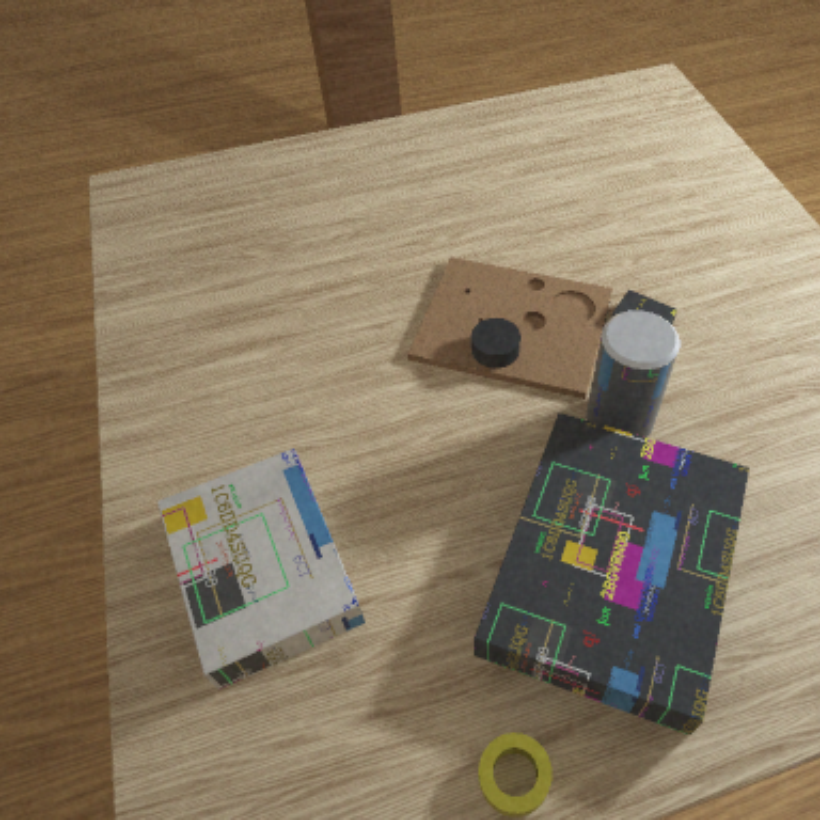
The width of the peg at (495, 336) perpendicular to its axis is 2.0 inches.
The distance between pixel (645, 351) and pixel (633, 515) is 5.4 inches.
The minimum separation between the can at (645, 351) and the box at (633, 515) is 0.4 inches.
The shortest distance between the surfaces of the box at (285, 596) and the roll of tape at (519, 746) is 5.5 inches.
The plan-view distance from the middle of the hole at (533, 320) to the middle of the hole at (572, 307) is 1.8 inches.
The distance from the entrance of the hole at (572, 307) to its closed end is 0.2 inches.
